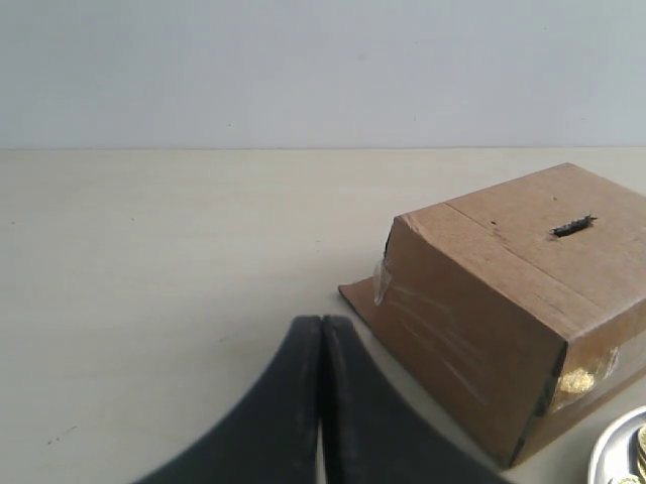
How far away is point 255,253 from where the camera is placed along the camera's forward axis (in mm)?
463

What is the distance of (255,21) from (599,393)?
0.496 meters

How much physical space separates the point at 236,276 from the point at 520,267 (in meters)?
0.238

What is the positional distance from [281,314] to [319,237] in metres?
0.118

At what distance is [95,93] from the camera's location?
1.955 feet

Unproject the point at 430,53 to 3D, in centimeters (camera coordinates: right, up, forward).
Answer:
(13.8, 21.0, 63.2)

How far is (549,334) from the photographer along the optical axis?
242 millimetres

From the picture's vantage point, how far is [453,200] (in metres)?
0.351

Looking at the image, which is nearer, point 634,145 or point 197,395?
point 197,395

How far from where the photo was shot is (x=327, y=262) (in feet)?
1.496

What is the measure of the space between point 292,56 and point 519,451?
48.7 cm

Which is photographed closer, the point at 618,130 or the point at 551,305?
the point at 551,305

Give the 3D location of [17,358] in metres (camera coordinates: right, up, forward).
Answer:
(-0.208, -0.095, 0.344)

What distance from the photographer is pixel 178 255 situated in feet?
1.489

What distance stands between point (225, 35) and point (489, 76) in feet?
1.126

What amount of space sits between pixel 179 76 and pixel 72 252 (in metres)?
0.256

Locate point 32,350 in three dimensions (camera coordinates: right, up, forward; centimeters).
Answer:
(-20.1, -9.1, 35.0)

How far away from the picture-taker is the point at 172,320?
38.2 cm

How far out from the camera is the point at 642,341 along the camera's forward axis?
308mm

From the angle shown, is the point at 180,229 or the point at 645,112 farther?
the point at 645,112

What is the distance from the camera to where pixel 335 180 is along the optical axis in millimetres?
600

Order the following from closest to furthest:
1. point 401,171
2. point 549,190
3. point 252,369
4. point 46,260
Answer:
point 252,369, point 549,190, point 46,260, point 401,171

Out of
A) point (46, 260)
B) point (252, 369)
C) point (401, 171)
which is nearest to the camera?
point (252, 369)
